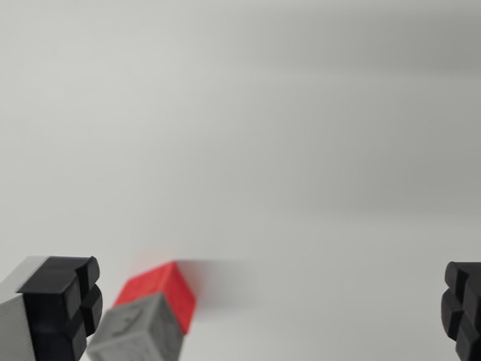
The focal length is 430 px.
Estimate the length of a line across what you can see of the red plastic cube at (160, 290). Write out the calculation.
Actual size ≈ 7.1 cm
Edge pixels: (130, 278), (195, 304)
Size in the image = √((195 − 130)² + (304 − 278)²) = 70 px
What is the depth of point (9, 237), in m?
0.428
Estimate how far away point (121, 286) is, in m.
0.447
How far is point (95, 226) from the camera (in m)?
0.428
